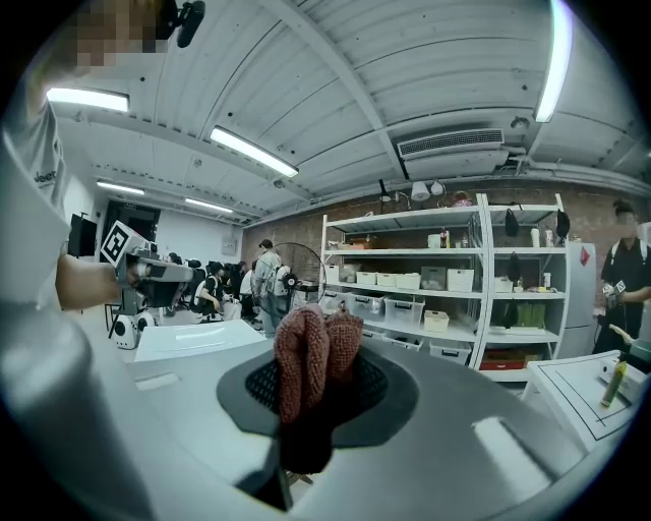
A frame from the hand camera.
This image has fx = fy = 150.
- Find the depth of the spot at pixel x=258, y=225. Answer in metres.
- 4.759 m
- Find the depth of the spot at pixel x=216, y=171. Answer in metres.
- 2.321 m
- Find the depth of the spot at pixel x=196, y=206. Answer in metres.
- 3.570 m
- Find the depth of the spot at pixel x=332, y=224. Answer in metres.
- 2.167 m
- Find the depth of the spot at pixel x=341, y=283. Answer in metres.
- 1.992 m
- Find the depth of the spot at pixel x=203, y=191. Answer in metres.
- 3.074 m
